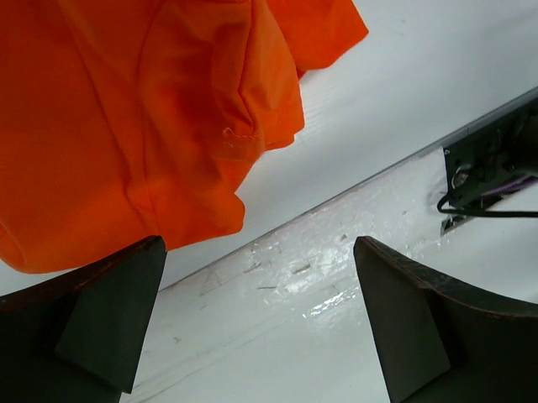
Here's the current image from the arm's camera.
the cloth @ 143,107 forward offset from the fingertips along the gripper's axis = 0.08 m
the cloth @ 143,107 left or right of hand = Left
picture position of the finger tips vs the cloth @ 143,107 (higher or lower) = Lower
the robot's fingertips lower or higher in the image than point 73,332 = Higher
